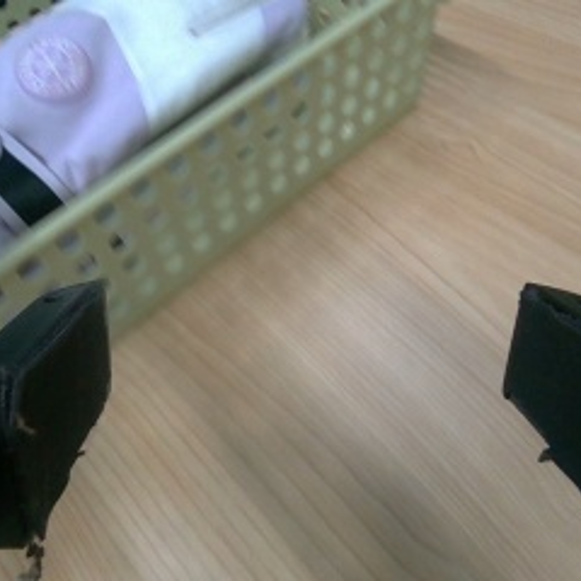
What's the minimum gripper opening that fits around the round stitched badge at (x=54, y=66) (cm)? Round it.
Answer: 3
